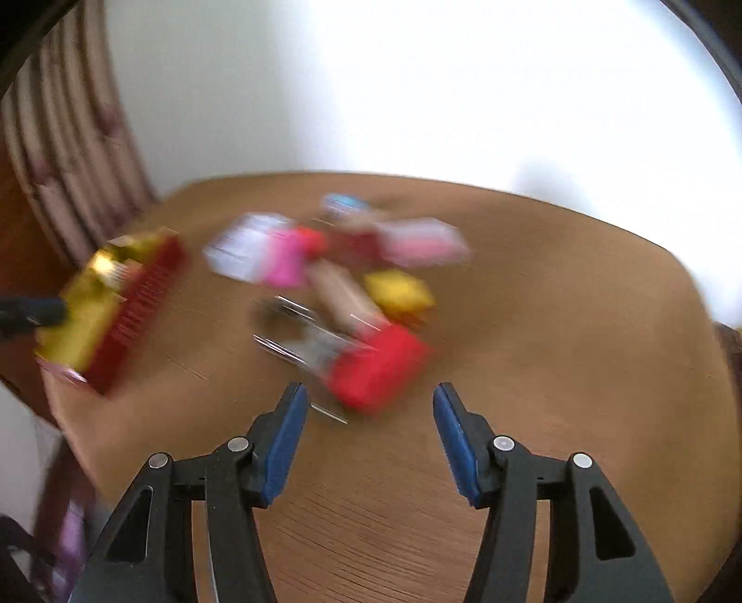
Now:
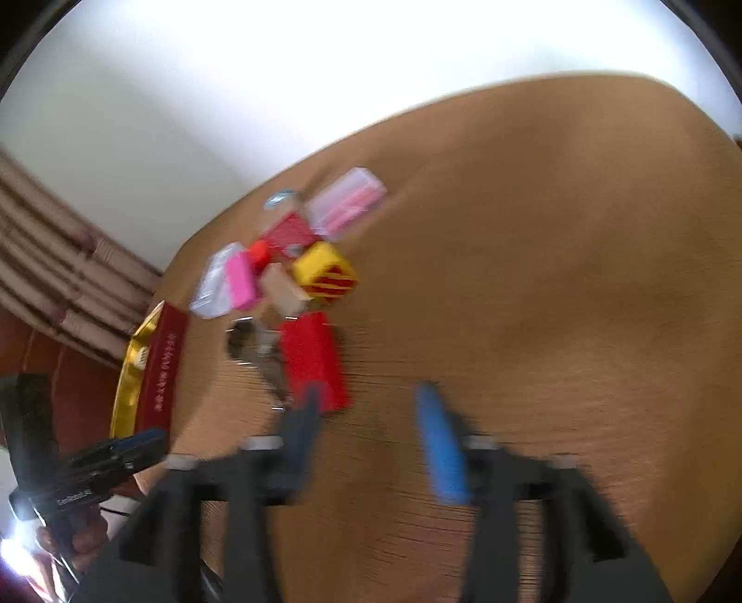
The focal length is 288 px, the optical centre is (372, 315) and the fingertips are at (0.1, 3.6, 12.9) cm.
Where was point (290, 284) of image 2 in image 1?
[351, 292]
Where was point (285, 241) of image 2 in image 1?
[350, 248]
